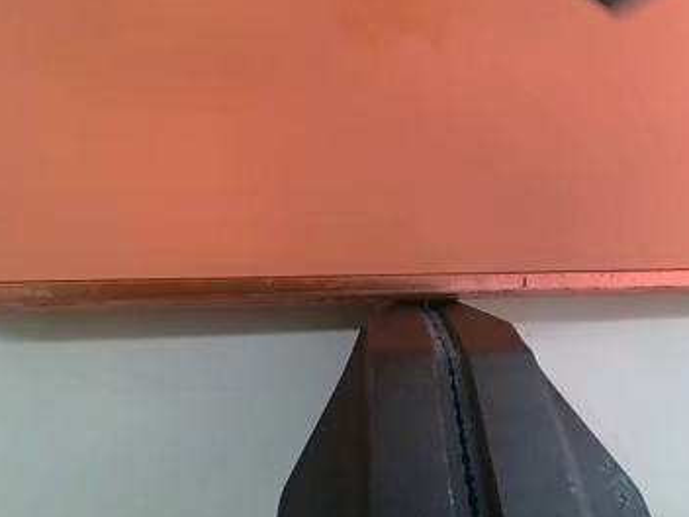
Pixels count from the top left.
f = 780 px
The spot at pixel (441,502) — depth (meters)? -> Roughly 0.060m.
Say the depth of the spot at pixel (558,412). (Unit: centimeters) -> Approximately 6.8cm.
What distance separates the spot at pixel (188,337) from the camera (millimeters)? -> 98mm from the camera.
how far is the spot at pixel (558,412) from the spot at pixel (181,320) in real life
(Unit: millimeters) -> Around 50mm.
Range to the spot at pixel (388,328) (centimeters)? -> Roughly 8.1cm.
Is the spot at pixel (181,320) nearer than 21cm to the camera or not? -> yes
